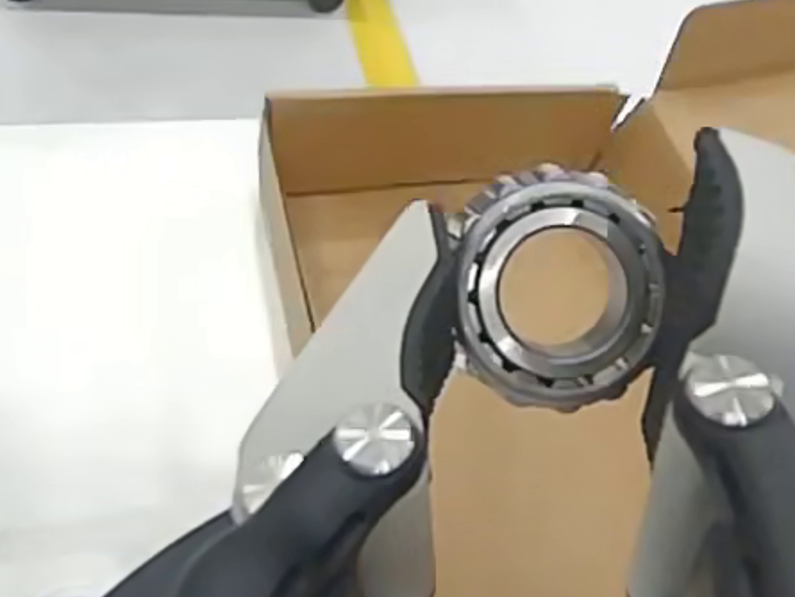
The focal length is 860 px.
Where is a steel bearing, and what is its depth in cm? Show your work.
Position in the image: (586, 369)
Endpoints: (561, 168), (561, 408)
Apparent span = 408 − 168 = 240 px
True span ≈ 3.5 cm
Distance from the camera = focal length × true span ÷ apparent span = 860 × 3.5 ÷ 240 = 12.5 cm
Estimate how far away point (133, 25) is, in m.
1.418
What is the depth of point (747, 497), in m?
0.076
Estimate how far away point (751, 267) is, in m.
0.097
